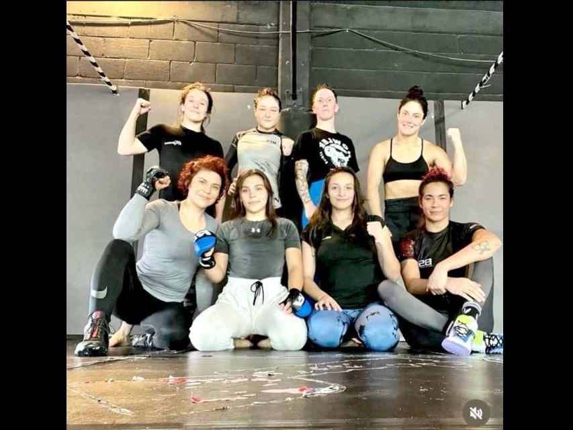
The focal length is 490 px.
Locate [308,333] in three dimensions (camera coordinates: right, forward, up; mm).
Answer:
(104, 2291, -554)

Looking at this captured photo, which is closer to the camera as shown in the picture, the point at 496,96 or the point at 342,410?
the point at 342,410

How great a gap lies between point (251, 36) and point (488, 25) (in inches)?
56.4

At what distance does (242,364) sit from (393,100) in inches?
64.2

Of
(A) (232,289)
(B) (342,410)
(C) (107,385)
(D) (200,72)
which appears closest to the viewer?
(B) (342,410)

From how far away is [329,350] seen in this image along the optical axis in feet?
7.38

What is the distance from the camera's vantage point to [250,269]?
7.74 feet

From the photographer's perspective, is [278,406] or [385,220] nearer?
[278,406]

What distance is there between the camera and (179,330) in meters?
2.31

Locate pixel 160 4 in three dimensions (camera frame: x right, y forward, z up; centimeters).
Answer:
(-70, 272, 117)

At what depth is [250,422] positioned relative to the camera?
4.13 feet

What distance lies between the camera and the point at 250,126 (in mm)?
2603

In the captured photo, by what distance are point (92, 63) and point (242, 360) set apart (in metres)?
1.61

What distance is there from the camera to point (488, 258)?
2.38 meters

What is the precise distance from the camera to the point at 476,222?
2501mm

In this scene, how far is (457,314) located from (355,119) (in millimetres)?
1121

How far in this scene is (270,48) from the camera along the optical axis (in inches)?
115

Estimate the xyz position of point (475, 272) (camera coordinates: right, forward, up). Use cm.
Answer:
(92, 238, -28)

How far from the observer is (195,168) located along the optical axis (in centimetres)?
248

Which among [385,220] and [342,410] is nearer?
[342,410]

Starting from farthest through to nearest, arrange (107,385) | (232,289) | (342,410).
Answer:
(232,289) > (107,385) > (342,410)

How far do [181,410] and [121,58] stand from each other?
83.4 inches

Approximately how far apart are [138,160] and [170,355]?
39.8 inches
